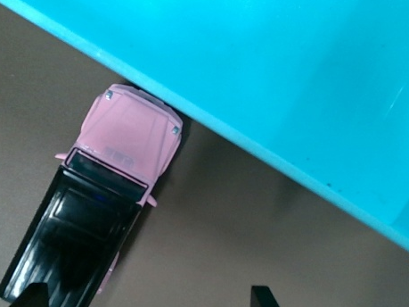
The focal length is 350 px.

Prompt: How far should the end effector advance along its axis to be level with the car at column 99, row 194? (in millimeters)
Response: 9 mm

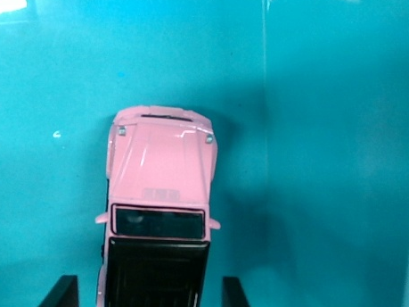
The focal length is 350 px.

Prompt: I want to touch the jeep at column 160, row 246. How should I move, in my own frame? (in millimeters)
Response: 4 mm to the right, 28 mm up, 16 mm back

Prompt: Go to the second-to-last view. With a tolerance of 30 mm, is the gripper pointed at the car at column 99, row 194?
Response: nope

